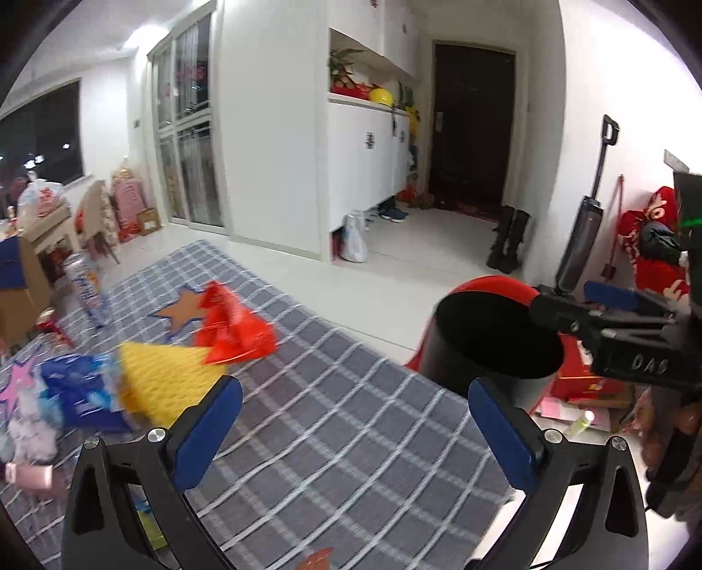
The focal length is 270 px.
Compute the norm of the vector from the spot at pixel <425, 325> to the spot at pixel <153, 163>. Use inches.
about 121.8 inches
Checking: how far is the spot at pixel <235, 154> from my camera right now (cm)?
about 150.6 centimetres
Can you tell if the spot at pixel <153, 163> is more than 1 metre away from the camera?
yes
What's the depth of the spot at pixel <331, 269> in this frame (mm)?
about 1602 millimetres
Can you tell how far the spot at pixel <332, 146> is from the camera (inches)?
about 50.8 inches
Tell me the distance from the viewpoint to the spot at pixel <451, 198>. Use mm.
about 2911 millimetres
